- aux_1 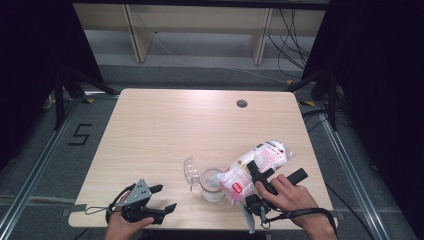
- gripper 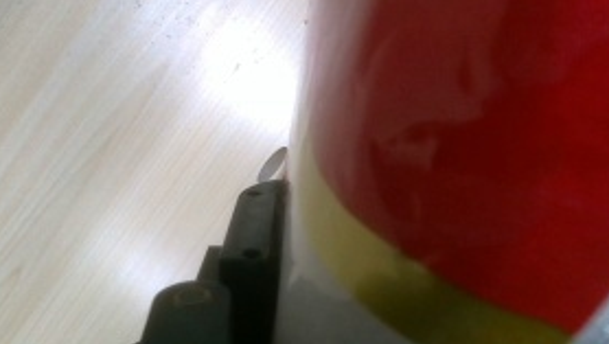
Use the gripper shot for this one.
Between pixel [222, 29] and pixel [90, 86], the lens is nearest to pixel [90, 86].
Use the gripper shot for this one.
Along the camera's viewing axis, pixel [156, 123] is 0.316 m out.
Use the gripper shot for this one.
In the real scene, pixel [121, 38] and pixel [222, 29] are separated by 0.080 m, point to point.
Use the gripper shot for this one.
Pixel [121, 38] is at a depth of 0.241 m.
